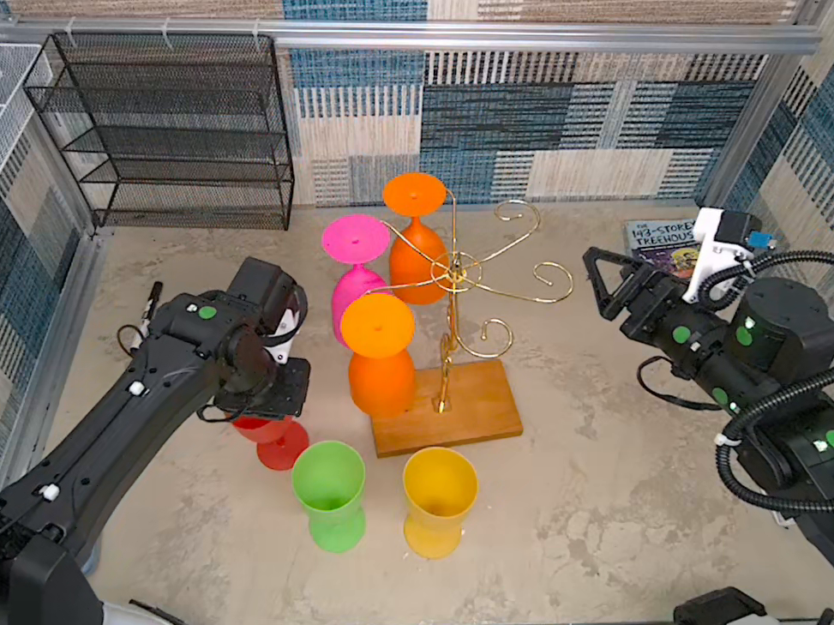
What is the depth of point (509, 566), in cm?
83.1
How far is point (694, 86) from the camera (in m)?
1.084
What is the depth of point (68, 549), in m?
0.412
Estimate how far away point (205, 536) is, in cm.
86.0
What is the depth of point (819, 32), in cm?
96.6
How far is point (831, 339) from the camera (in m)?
0.474
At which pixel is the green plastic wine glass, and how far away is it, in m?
(329, 477), 0.793 m
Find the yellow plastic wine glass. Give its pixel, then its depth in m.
(441, 483), 0.792 m
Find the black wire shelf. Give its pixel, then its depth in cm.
(159, 131), 112.5 cm
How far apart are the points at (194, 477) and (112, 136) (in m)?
0.598
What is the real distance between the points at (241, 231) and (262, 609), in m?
0.651
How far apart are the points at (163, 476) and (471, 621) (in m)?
0.454
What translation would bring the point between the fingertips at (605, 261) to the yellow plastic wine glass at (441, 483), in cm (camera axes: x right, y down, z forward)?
-16.3, 27.0, 10.5
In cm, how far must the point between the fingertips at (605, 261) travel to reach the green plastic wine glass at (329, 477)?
41.1
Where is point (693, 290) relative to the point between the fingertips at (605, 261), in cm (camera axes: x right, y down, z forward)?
4.5, 2.8, -9.8
